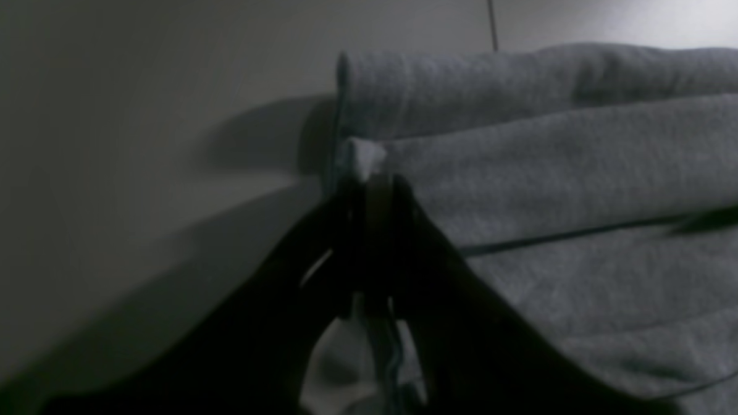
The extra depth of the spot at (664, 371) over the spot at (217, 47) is 0.022 m.
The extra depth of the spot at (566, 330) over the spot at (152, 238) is 0.023 m.
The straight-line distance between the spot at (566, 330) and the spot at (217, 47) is 0.170 m.
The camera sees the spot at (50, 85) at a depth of 0.107 m.
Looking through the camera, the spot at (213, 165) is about 0.115 m away.
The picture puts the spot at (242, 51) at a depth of 0.118 m.
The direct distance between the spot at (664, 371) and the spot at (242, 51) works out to 0.213 m.
